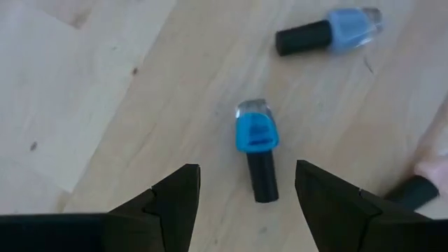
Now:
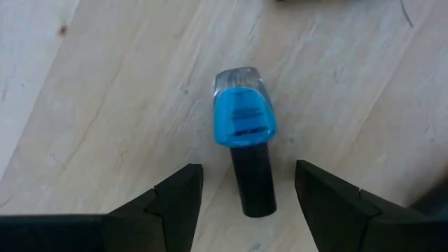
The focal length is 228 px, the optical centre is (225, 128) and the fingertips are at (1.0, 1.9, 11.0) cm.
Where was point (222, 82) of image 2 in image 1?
[242, 108]
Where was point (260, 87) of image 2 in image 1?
[268, 113]
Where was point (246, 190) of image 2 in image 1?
[257, 181]
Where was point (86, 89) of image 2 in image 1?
[147, 110]
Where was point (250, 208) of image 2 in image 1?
[259, 196]
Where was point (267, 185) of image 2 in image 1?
[271, 180]
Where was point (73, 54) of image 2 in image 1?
[140, 86]
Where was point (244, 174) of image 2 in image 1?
[256, 170]
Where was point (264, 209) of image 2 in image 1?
[270, 197]
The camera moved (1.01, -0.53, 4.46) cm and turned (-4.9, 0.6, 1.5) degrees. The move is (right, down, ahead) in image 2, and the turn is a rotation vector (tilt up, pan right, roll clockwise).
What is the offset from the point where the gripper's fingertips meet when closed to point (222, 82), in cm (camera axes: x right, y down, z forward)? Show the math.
Same point in image 1: (242, 108)
Lens distortion: small
With the camera's turn undone = (242, 108) rotated by (4.9, -0.6, -1.5) degrees = (239, 88)
Disparity in x = 239 - 222 = 17 px
Pixels from centre = 239 - 225 = 14 px
Depth = (focal length * move right - pixels from centre * move ahead) / disparity = (228 * 1.01 - 14 * 4.46) / 17 = (230.28 - 62.44) / 17 = 167.84 / 17 = 9.9 cm
Right of the camera = (x - centre x) * depth / focal length = (222 - 225) * 9.9 / 228 = -0.1 cm
Down from the camera = (y - centre y) * depth / focal length = (82 - 128) * 9.9 / 228 = -2.0 cm
From the fingertips = (right, down, depth) - fingertips = (-0.1, -2.0, 9.9) - (1.0, 1.9, 11.0) = (-1.1, -3.9, -1.1) cm
Would the fingertips close on that exact spot? no
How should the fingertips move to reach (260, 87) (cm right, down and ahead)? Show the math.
Same point in image 1: (268, 113)
Lens distortion: small
With the camera's turn undone = (268, 113) rotated by (4.9, -0.6, -1.5) degrees = (265, 92)
Disparity in x = 265 - 260 = 5 px, too small to triangulate
Estimated depth ~ 9.2 cm
Right of the camera = (x - centre x) * depth / focal length = (260 - 225) * 9.2 / 228 = 1.4 cm
Down from the camera = (y - centre y) * depth / focal length = (87 - 128) * 9.2 / 228 = -1.7 cm
From the fingertips = (right, down, depth) - fingertips = (1.4, -1.7, 9.2) - (1.0, 1.9, 11.0) = (0.4, -3.6, -1.8) cm
Would the fingertips close on that exact spot? no
